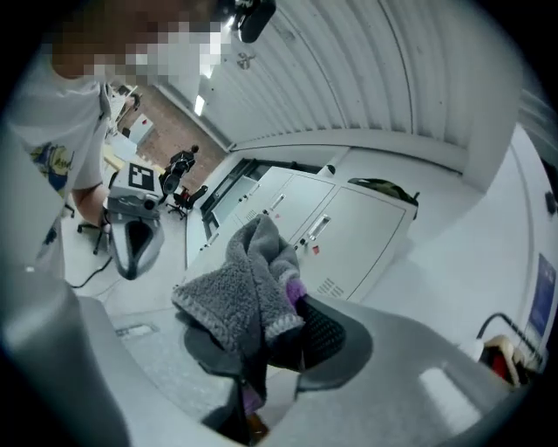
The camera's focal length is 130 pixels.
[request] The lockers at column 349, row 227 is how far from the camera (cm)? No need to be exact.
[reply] About 41 centimeters
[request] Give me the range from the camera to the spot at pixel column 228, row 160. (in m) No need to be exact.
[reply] About 4.09 meters
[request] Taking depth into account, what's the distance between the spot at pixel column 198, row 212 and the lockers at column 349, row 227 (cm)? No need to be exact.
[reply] About 407 centimeters
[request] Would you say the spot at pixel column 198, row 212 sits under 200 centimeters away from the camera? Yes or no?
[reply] No
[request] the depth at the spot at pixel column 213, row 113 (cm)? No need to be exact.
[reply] About 318 centimeters
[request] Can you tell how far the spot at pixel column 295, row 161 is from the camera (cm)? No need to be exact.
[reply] About 225 centimeters
